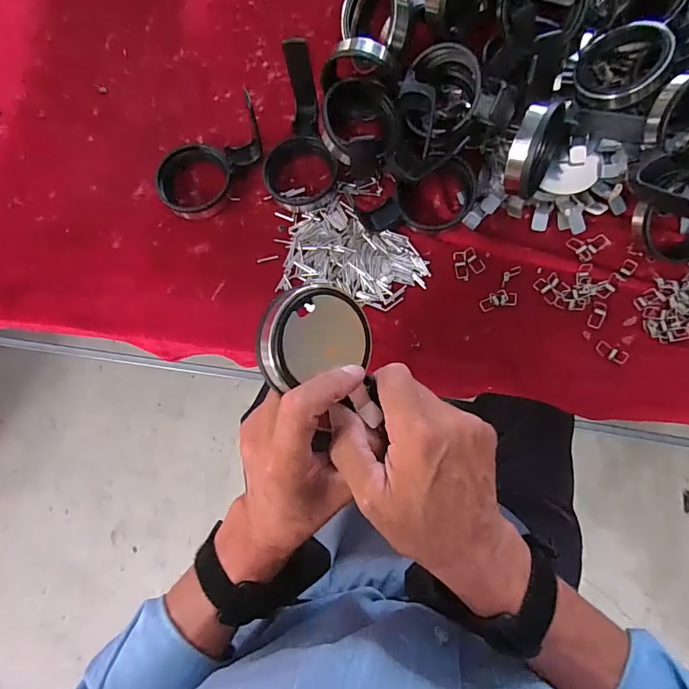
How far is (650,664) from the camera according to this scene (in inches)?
10.23

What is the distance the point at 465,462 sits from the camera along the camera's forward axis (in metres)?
0.251

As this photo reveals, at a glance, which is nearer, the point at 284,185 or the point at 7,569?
the point at 284,185

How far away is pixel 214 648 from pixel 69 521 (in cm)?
99.3

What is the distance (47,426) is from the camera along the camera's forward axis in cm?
109.9

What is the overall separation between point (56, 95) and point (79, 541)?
1.016 metres

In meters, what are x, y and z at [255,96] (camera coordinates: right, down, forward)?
(-0.090, -0.251, 0.436)

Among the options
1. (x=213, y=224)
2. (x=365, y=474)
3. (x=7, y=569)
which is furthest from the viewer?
(x=7, y=569)

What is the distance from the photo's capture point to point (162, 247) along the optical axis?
1.375ft

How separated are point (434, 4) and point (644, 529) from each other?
3.546 feet

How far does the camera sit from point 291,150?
0.422m

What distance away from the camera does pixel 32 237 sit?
429 millimetres

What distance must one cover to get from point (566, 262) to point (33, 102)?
560 millimetres

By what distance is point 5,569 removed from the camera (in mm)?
1032

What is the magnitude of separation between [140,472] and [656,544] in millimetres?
1202

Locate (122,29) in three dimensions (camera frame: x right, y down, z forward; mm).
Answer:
(-238, -339, 463)

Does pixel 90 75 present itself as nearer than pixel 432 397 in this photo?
No

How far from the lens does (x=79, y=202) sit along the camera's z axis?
0.432m

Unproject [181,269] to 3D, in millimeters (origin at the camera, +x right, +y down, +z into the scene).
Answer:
(-157, -72, 414)

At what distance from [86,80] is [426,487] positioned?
52.6cm

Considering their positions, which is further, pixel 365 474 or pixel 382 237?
pixel 382 237

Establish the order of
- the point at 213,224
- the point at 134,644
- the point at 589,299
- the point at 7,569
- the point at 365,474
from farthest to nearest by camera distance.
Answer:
the point at 7,569 > the point at 213,224 > the point at 589,299 > the point at 134,644 > the point at 365,474

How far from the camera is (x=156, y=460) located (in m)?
1.089
